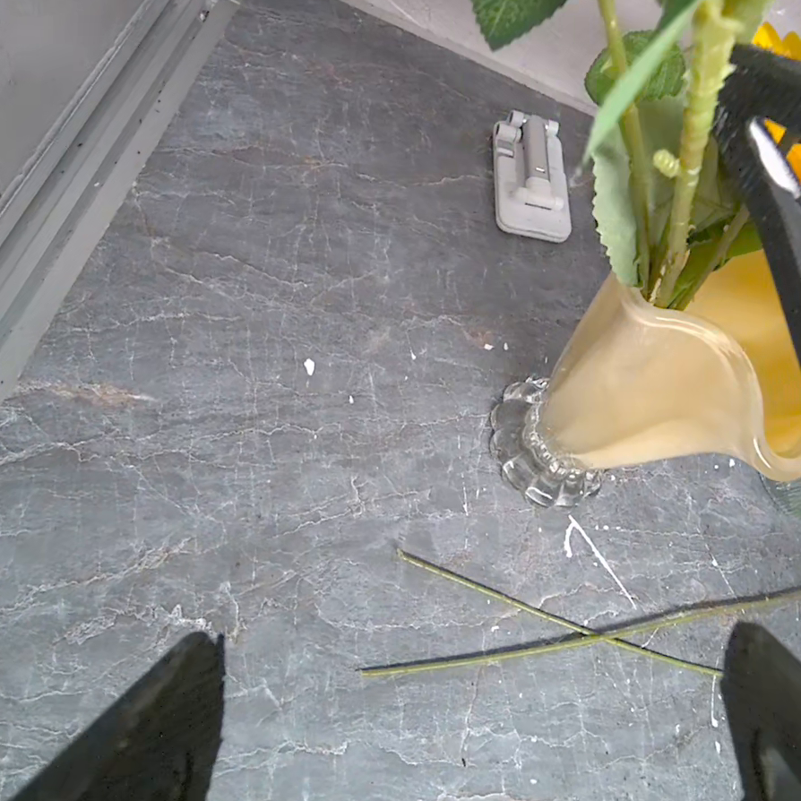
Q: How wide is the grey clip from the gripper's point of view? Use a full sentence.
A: The estimated width of the grey clip is 65 mm.
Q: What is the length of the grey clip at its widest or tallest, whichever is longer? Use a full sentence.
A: The real-world length of the grey clip comes to approximately 110 mm.
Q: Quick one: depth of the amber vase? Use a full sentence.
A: Measured from the camera, the amber vase is 247 mm away.
